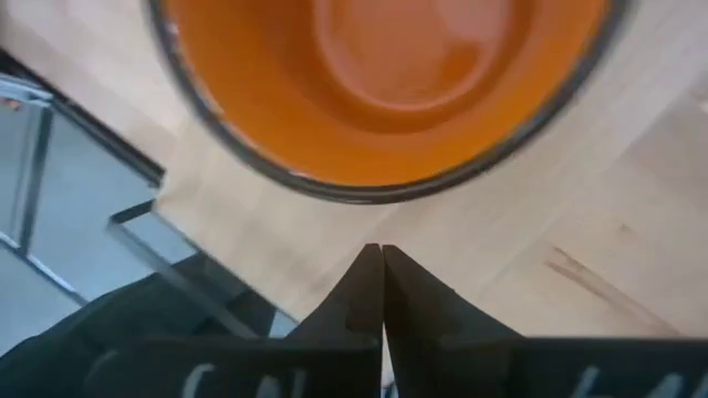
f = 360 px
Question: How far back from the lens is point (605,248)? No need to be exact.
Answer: 12 in.

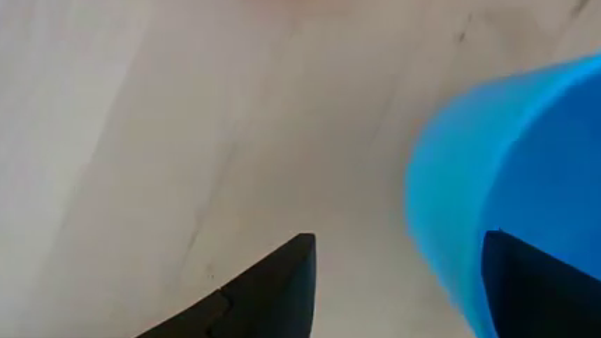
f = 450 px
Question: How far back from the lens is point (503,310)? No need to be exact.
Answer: 3 in.

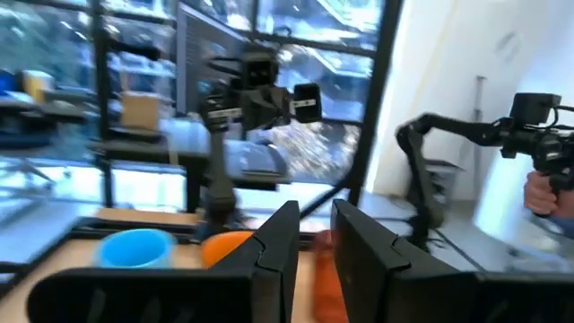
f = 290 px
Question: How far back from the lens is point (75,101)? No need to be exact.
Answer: 72 in.

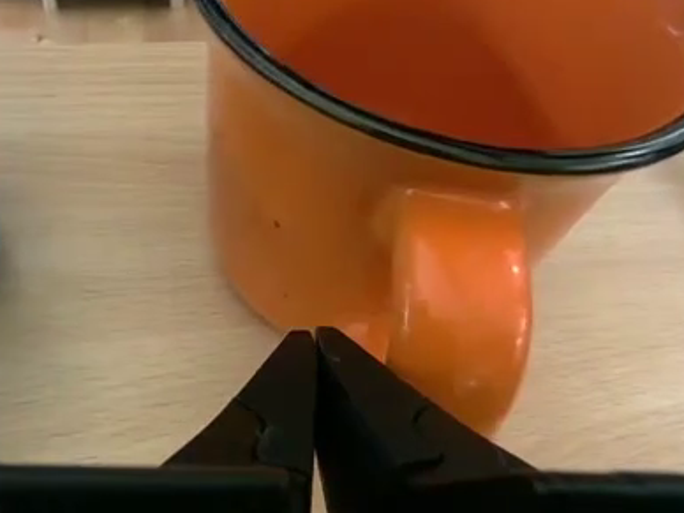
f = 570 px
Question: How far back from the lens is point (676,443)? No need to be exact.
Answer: 7 in.

